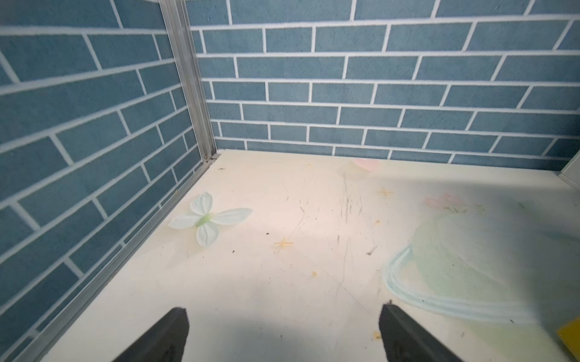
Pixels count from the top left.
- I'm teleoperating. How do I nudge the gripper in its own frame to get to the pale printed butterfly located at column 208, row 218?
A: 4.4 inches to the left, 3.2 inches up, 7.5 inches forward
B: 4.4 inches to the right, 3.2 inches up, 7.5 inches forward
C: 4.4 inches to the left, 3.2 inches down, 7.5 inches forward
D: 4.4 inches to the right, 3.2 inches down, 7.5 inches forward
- C
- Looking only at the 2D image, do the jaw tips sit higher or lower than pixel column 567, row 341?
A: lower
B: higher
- B
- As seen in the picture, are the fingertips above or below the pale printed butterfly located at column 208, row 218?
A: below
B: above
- A
